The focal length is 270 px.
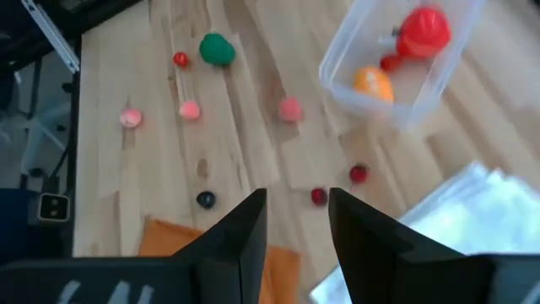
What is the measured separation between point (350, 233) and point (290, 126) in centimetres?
30.8

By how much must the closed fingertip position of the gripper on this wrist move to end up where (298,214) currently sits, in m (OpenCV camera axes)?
(0.018, 0.058, 0.232)

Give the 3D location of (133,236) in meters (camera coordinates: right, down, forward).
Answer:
(-0.211, 0.125, 0.406)

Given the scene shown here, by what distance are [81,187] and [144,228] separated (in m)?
0.165

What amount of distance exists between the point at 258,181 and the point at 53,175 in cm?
37.1

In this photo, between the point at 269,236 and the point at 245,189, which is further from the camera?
the point at 245,189

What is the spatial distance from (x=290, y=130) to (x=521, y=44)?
291 millimetres

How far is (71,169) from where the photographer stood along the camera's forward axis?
0.492m

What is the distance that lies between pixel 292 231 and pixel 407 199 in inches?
5.43

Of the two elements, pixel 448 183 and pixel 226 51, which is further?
pixel 226 51

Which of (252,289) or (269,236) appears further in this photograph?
(269,236)

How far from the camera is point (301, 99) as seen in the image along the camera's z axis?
1.282 ft

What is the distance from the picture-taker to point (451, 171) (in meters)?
0.303

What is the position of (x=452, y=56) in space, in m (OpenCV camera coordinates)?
(0.167, -0.091, 0.256)

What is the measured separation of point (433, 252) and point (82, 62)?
731 millimetres

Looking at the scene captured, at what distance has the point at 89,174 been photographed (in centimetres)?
47.5

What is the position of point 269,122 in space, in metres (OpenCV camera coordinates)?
(-0.008, -0.044, 0.395)

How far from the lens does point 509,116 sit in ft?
0.989

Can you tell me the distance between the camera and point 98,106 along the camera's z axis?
0.526m

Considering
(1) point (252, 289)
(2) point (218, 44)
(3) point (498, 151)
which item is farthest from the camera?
(2) point (218, 44)

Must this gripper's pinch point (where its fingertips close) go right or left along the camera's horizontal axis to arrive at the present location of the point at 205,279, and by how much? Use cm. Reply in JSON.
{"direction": "left", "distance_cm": 2.0}

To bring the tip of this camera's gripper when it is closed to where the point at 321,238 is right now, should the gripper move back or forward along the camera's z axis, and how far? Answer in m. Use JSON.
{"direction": "forward", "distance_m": 0.215}

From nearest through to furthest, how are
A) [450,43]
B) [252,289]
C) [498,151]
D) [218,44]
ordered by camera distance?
[252,289], [498,151], [450,43], [218,44]

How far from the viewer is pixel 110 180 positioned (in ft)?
1.491

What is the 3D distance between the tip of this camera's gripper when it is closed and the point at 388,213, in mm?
238

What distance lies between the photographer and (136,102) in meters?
0.496

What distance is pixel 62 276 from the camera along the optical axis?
3.5 cm
